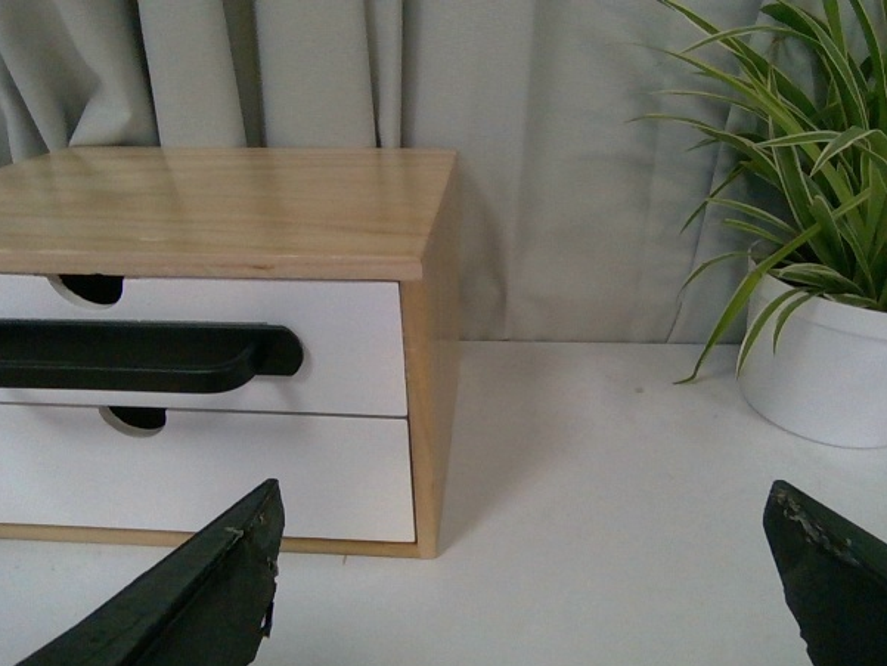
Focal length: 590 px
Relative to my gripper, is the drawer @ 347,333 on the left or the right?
left
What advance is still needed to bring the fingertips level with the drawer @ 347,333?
18.7 centimetres
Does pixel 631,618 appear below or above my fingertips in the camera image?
below
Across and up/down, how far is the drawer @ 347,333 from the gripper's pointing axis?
left by 6.7 centimetres, then down by 6.6 centimetres
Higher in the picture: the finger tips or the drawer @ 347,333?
the drawer @ 347,333
